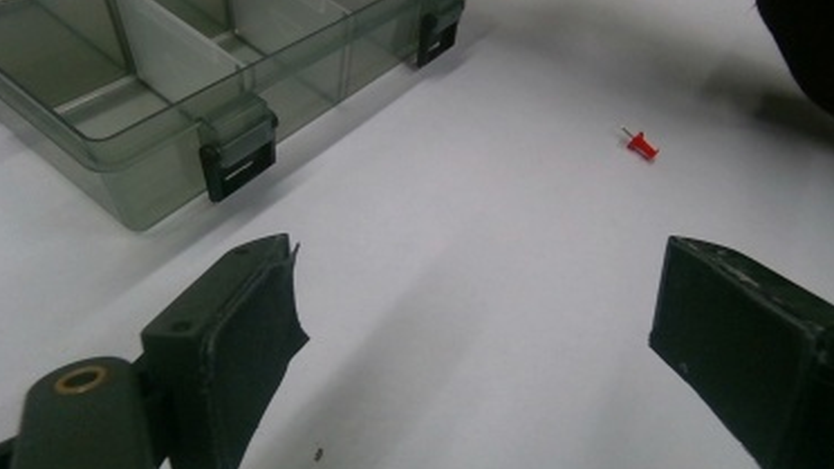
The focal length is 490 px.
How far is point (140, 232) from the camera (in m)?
0.15
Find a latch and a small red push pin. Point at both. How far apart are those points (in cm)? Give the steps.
Latch: pixel (238, 138), depth ≈ 14.8 cm
Small red push pin: pixel (637, 144), depth ≈ 23.1 cm
Gap in the image plane ≈ 15.9 cm
Depth gap = 23.1 − 14.8 = 8.3 cm
Straight-line distance = √(gap in the image plane² + depth gap²) = √(15.9² + 8.3²) = 17.9 cm
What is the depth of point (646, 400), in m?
0.16
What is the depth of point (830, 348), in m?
0.06
